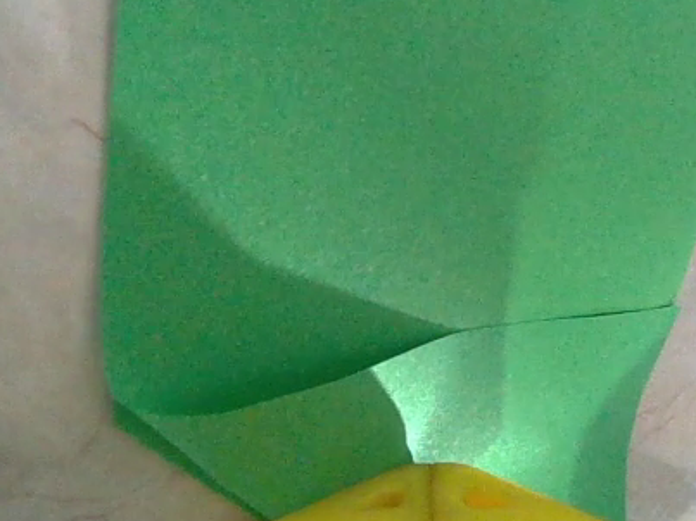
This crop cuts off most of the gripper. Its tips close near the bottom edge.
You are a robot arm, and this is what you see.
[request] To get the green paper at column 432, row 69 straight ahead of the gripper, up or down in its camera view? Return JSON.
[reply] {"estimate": "up"}
